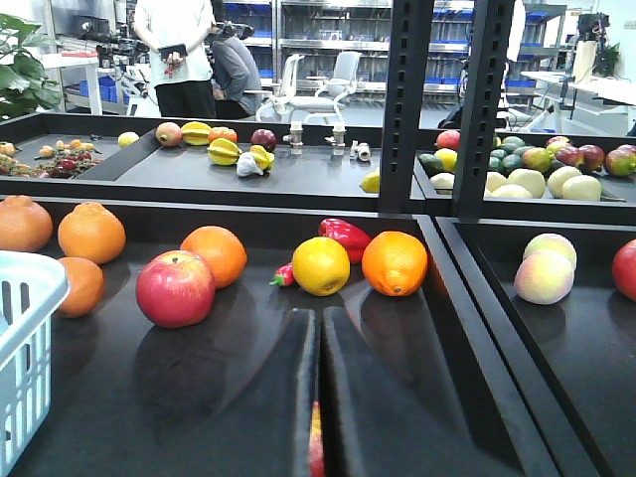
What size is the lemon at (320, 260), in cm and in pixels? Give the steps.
True size: about 8.3 cm
Endpoints: (320, 237), (320, 295)
Size in pixels = 295 - 237 = 58 px
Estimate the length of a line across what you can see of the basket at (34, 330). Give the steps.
True size: about 16.1 cm
Endpoints: (34, 253), (34, 433)
Size in pixels = 433 - 253 = 180 px
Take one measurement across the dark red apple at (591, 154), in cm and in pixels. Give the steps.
True size: about 7.3 cm
Endpoints: (590, 144), (594, 170)
Size in pixels = sqrt((594 - 590)^2 + (170 - 144)^2) = 26 px
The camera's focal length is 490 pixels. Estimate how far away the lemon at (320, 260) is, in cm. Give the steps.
Depth = focal length * true size / size in pixels = 490 * 8.3 / 58 = 70.1 cm
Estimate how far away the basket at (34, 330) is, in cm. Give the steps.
Depth = focal length * true size / size in pixels = 490 * 16.1 / 180 = 43.8 cm
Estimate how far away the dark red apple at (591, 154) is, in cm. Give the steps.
Depth = focal length * true size / size in pixels = 490 * 7.3 / 26 = 137.6 cm
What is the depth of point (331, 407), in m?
0.092
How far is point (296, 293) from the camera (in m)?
0.721
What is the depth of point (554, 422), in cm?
40.2
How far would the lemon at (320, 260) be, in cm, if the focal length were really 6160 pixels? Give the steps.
Depth = focal length * true size / size in pixels = 6160 * 8.3 / 58 = 881.5 cm
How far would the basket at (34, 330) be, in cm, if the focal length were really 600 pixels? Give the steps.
Depth = focal length * true size / size in pixels = 600 * 16.1 / 180 = 53.7 cm
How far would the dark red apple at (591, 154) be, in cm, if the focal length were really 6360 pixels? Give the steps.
Depth = focal length * true size / size in pixels = 6360 * 7.3 / 26 = 1785.7 cm
